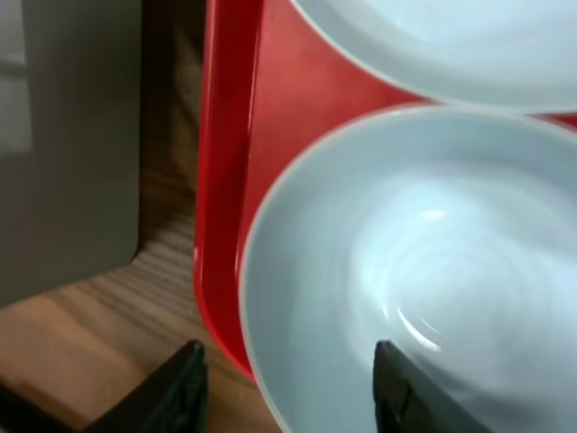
Operator: Along the viewing direction, how far away is point (41,375) (centimetres)? Return JSON.
Robot: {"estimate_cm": 29.0}
Operator: Which object, point (58,29) or point (24,380), has more distance to the camera? Return JSON.
Robot: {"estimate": "point (24,380)"}
Operator: What's the 3D distance point (464,231) to point (445,209) (centimetres)? Return JSON.
Robot: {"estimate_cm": 1.0}
Operator: distance from camera to point (524,368) (centimetres)? Return JSON.
Robot: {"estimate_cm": 12.9}
Operator: In this picture, how far from the camera is point (494,43) (centimetres)? Return JSON.
Robot: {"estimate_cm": 11.8}
